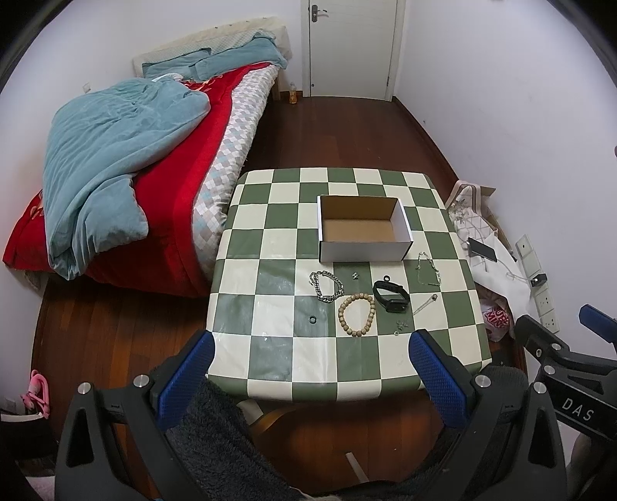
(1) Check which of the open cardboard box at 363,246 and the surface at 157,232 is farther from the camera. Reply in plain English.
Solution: Of the open cardboard box at 363,246 and the surface at 157,232, the more remote from the camera is the surface at 157,232.
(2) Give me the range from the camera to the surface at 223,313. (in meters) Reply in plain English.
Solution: From the lens, the surface at 223,313 is about 0.414 m away.
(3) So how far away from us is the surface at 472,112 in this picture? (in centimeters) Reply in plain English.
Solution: The z-distance from the camera to the surface at 472,112 is 89.4 cm.
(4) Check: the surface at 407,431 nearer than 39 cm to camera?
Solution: No.
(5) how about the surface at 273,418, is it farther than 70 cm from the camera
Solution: No.
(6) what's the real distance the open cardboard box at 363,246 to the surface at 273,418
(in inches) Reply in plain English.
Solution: The 3D distance between the open cardboard box at 363,246 and the surface at 273,418 comes to 15.5 in.
